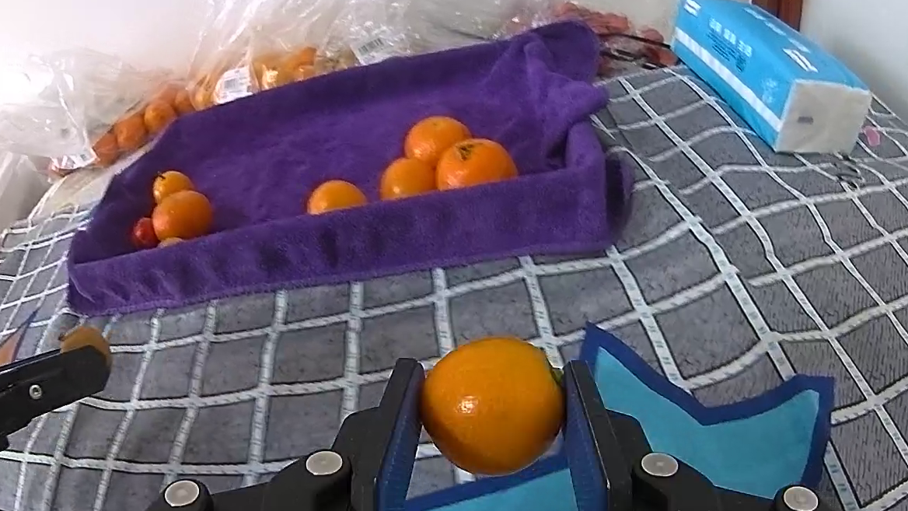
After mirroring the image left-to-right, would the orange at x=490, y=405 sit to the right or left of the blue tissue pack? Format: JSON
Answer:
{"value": "right"}
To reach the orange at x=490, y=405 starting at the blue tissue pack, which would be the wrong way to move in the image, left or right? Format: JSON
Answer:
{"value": "right"}
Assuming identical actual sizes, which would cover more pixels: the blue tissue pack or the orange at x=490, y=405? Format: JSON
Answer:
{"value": "the orange"}
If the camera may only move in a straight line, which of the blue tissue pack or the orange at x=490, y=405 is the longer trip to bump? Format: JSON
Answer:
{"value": "the blue tissue pack"}
